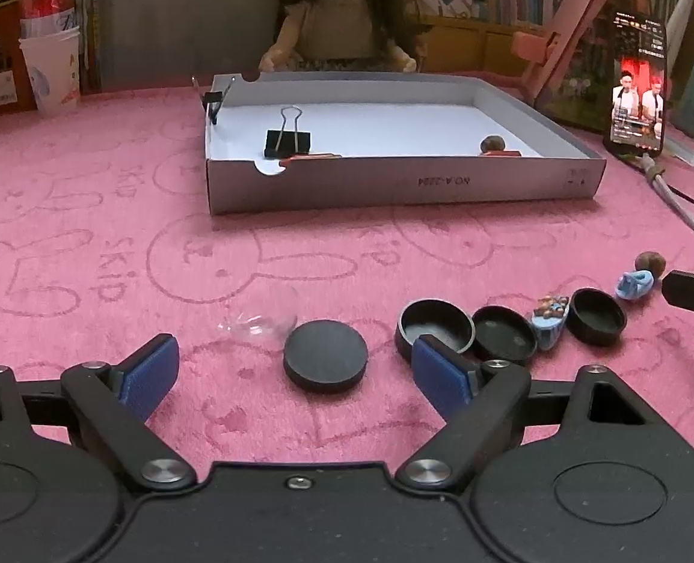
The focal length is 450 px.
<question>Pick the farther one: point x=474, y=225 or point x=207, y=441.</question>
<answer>Point x=474, y=225</answer>
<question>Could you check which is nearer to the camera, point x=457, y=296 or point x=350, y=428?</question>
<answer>Point x=350, y=428</answer>
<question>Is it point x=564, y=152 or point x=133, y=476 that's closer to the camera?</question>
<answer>Point x=133, y=476</answer>
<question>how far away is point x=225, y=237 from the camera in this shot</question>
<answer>About 9.5 inches</answer>
